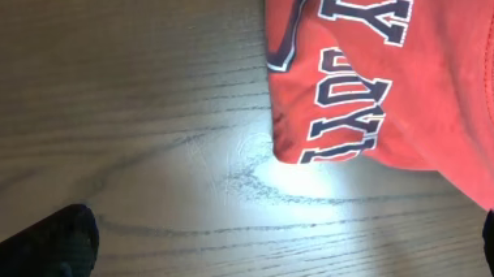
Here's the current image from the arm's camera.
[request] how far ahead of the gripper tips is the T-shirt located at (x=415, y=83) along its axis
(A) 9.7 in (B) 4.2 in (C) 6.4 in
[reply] (B) 4.2 in
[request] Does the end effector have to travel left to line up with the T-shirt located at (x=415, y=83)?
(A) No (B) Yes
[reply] (A) No
